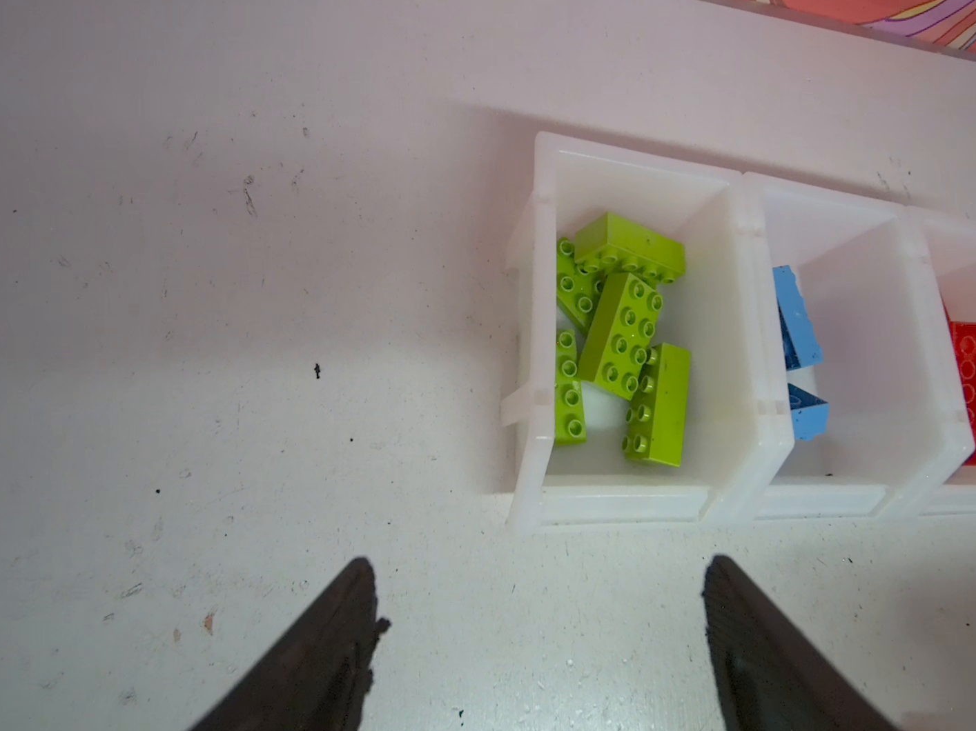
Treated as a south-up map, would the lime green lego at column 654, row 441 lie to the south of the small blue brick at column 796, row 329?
no
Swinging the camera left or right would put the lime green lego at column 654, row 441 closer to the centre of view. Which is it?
right
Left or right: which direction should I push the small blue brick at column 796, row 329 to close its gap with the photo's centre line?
left
